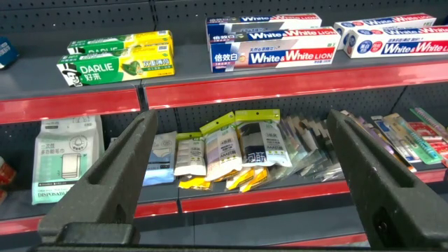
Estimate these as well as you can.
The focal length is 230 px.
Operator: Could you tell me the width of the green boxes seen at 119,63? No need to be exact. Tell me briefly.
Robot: roughly 50 mm
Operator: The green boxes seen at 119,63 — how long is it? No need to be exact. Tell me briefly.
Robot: Maybe 185 mm.
